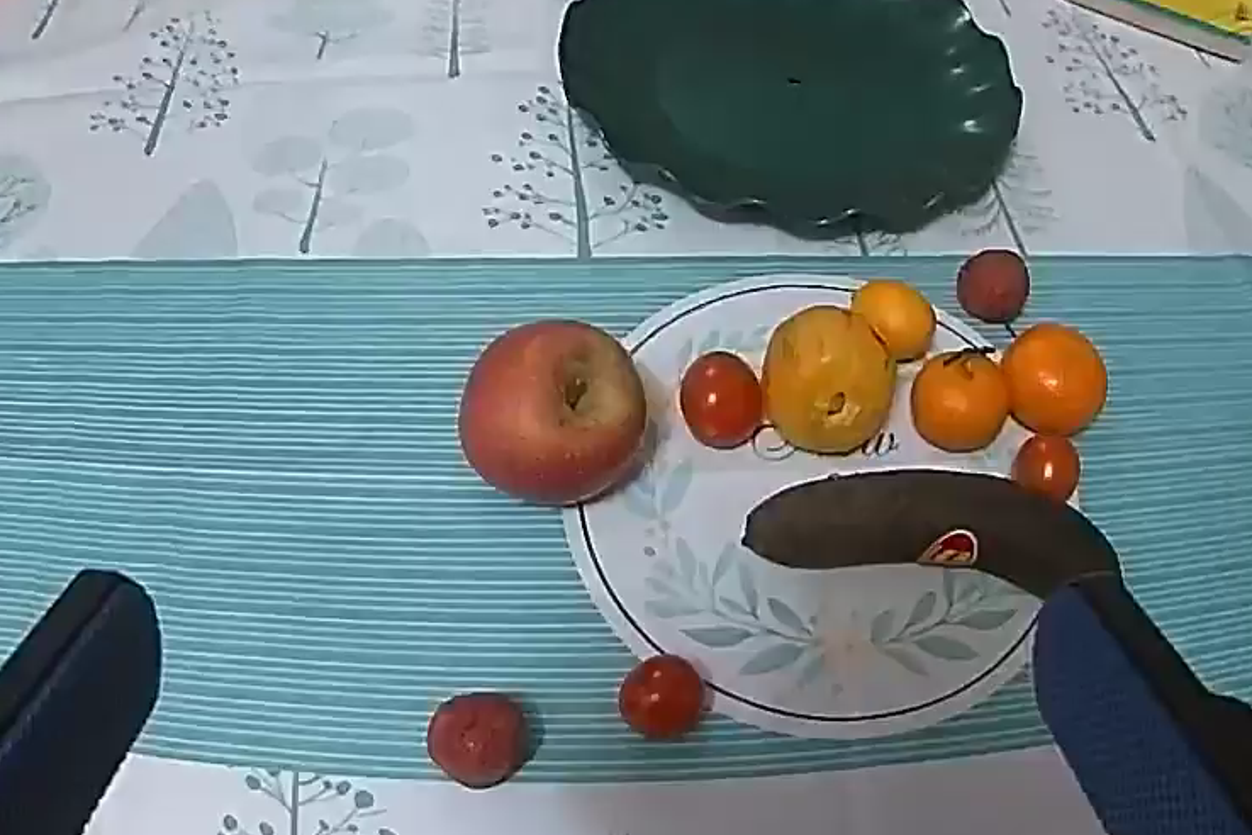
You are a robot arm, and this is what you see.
If I pad the canvas so the empty green plate @ 966,55 ends up centred, which side needs no padding, right or left? Answer: left
If the arm is centered on the apple and needs to be centered on the oranges, does it move right or left in the camera view? Answer: right
Which way would a fan aimed from the apple at the oranges push the air, left or right as seen by the camera? Answer: right
Would lifting the empty green plate @ 966,55 straight up in the picture leave it on the left side of the image? Answer: no
